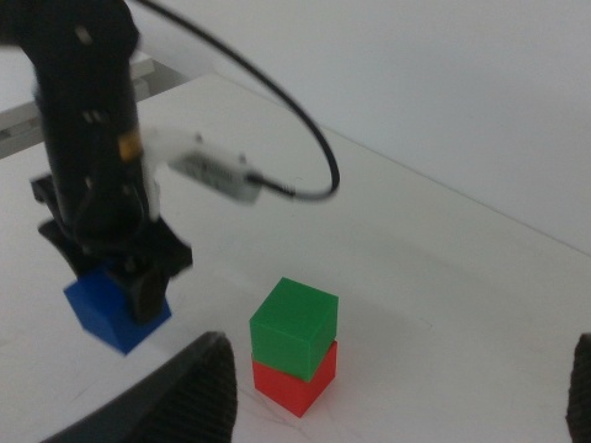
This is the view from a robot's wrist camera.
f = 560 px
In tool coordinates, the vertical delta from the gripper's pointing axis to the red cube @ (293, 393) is 21.8 centimeters down.
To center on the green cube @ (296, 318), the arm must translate left.
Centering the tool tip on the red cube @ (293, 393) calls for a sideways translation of 7.5 centimeters left.
